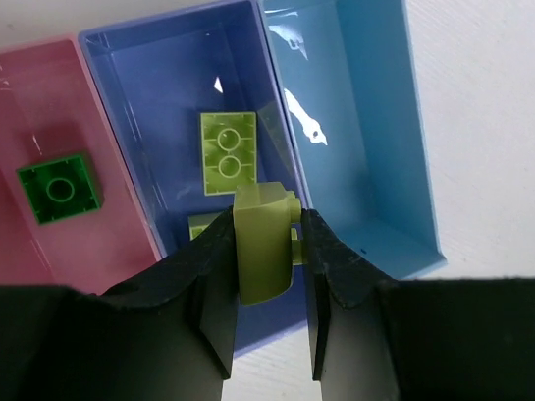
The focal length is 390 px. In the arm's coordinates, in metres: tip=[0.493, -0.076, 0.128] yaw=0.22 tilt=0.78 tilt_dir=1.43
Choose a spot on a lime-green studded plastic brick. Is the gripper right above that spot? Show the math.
Lime-green studded plastic brick: at (228, 134)
Where the gripper would land: (271, 216)
Error right in the picture ≈ -0.001 m
Error up in the picture ≈ 0.027 m
Picture right, in the arm's axes = (cos(yaw), sin(yaw)) = (cos(0.22), sin(0.22)) = (0.976, 0.218)
Picture up, in the arm's axes = (-sin(yaw), cos(yaw)) = (-0.218, 0.976)
Move = error right × picture right + error up × picture up = -0.001 × (0.976, 0.218) + 0.027 × (-0.218, 0.976) = (-0.007, 0.026) m
Goal = tip + move = (0.493, -0.076) + (-0.007, 0.026) = (0.486, -0.050) m
Length of the move = √((-0.007)² + 0.026²) = 0.027 m
Lined up (within 0.02 m)? 0.027 ≥ 0.02, so no
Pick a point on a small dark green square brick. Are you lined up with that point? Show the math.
Small dark green square brick: at (60, 189)
Where the gripper would land: (271, 216)
Error right in the picture ≈ -0.090 m
Error up in the picture ≈ 0.000 m
Picture right, in the arm's axes = (cos(yaw), sin(yaw)) = (cos(0.22), sin(0.22)) = (0.976, 0.218)
Picture up, in the arm's axes = (-sin(yaw), cos(yaw)) = (-0.218, 0.976)
Move = error right × picture right + error up × picture up = -0.090 × (0.976, 0.218) + 0.000 × (-0.218, 0.976) = (-0.088, -0.020) m
Goal = tip + move = (0.493, -0.076) + (-0.088, -0.020) = (0.405, -0.096) m
Length of the move = √((-0.088)² + (-0.020)²) = 0.090 m
Lined up (within 0.02 m)? 0.090 ≥ 0.02, so no
